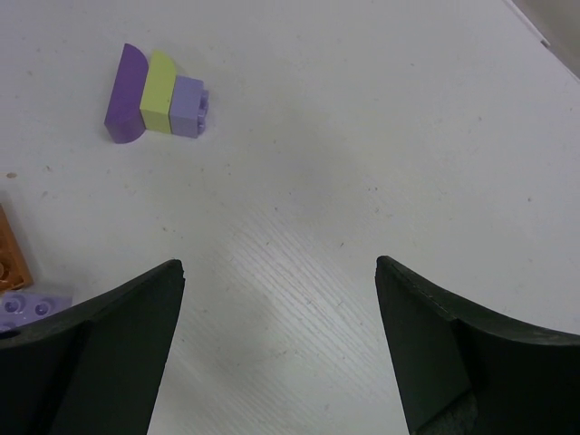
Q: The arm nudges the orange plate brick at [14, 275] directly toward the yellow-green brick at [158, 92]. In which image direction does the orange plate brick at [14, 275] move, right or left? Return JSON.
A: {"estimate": "right"}
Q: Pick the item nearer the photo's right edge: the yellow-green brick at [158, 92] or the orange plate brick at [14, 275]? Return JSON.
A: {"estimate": "the yellow-green brick"}
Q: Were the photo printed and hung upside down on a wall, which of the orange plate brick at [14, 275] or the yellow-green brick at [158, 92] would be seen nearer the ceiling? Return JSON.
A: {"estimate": "the orange plate brick"}
